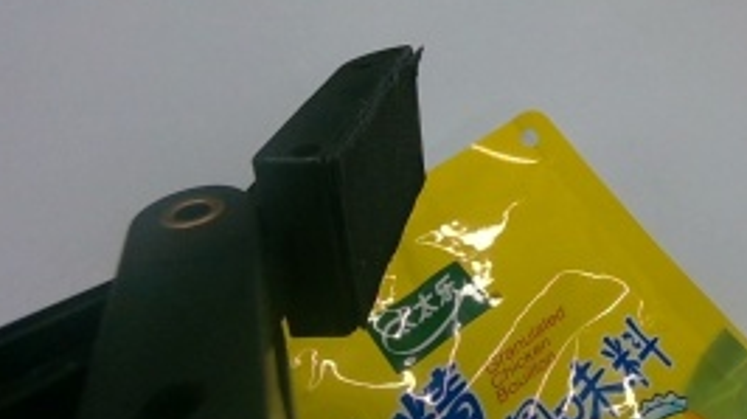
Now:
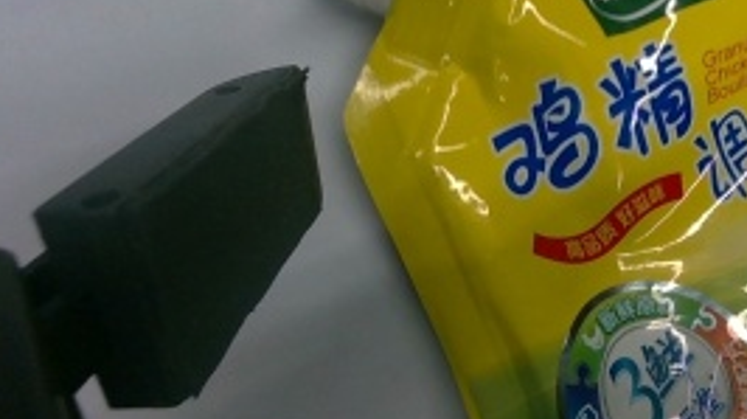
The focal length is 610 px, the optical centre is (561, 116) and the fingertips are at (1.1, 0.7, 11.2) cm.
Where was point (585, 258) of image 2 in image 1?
out of view
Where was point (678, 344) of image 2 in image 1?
out of view
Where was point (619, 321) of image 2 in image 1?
out of view
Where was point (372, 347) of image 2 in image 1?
out of view
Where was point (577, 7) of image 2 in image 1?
[371, 353]
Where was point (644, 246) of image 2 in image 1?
out of view
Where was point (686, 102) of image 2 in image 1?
[476, 410]
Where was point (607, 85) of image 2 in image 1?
out of view
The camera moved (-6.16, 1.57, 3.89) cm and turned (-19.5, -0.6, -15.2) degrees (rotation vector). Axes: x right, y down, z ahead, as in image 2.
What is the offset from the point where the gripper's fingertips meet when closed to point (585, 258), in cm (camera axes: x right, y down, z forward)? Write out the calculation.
Same point in image 1: out of view, so can't triangulate
Depth by eye ≈ 12.4 cm
Right of the camera = (x - centre x) * depth / focal length = (585 - 561) * 12.4 / 610 = 0.5 cm
Down from the camera = (y - centre y) * depth / focal length = (258 - 116) * 12.4 / 610 = 2.9 cm
Offset = (right, down, depth) - fingertips = (0.5, 2.9, 12.4) - (1.1, 0.7, 11.2) = (-0.6, 2.2, 1.2) cm
Between the fingers? no
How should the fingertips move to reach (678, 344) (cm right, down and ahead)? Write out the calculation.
Same point in image 1: out of view, so can't triangulate
Depth by eye ≈ 12.0 cm
Right of the camera = (x - centre x) * depth / focal length = (678 - 561) * 12.0 / 610 = 2.3 cm
Down from the camera = (y - centre y) * depth / focal length = (344 - 116) * 12.0 / 610 = 4.5 cm
Offset = (right, down, depth) - fingertips = (2.3, 4.5, 12.0) - (1.1, 0.7, 11.2) = (1.2, 3.8, 0.8) cm
Between the fingers? no
